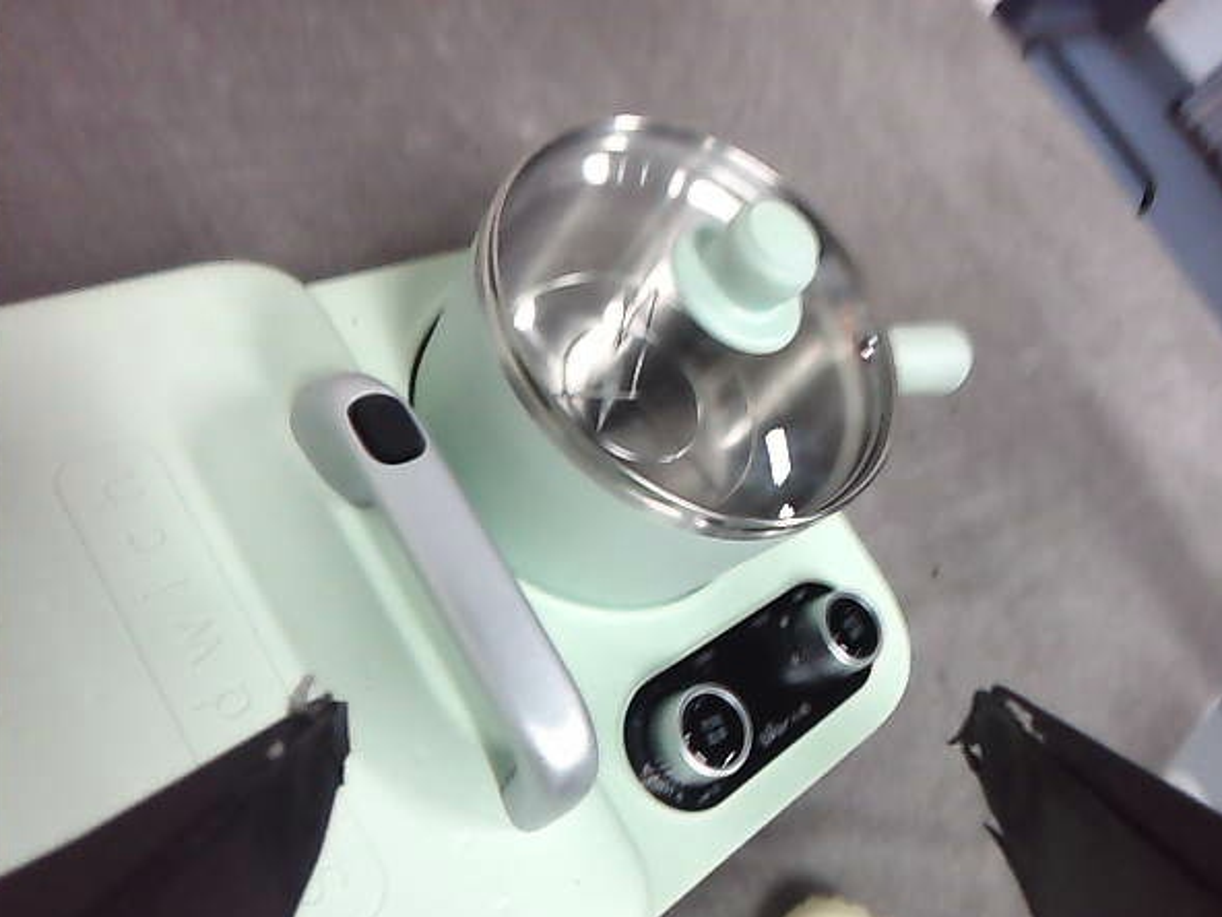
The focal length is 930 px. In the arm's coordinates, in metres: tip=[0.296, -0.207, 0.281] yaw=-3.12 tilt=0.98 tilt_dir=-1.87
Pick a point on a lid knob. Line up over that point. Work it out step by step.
Lid knob: at (744, 269)
Spot straight below the gripper: (401, 901)
Error right in the picture ≈ 0.058 m
Error up in the picture ≈ 0.167 m
Picture right, in the arm's axes = (cos(yaw), sin(yaw)) = (cos(-3.12), sin(-3.12)) = (-1.000, -0.022)
Picture up, in the arm's axes = (-sin(yaw), cos(yaw)) = (0.022, -1.000)
Move = error right · picture right + error up · picture up = 0.058 · (-1.000, -0.022) + 0.167 · (0.022, -1.000) = (-0.054, -0.168) m
Target = tip + move = (0.296, -0.207) + (-0.054, -0.168) = (0.242, -0.375) m
Length of the move = √((-0.054)² + (-0.168)²) = 0.176 m
Lined up before moving (within 0.02 m)? 0.176 ≥ 0.02, so no
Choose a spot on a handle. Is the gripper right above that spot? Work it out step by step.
Handle: at (364, 438)
Spot straight below the gripper: (401, 901)
Error right in the picture ≈ -0.036 m
Error up in the picture ≈ 0.112 m
Picture right, in the arm's axes = (cos(yaw), sin(yaw)) = (cos(-3.12), sin(-3.12)) = (-1.000, -0.022)
Picture up, in the arm's axes = (-sin(yaw), cos(yaw)) = (0.022, -1.000)
Move = error right · picture right + error up · picture up = -0.036 · (-1.000, -0.022) + 0.112 · (0.022, -1.000) = (0.038, -0.111) m
Target = tip + move = (0.296, -0.207) + (0.038, -0.111) = (0.334, -0.318) m
Length of the move = √(0.038² + (-0.111)²) = 0.117 m
Lined up (within 0.02 m)? 0.117 ≥ 0.02, so no
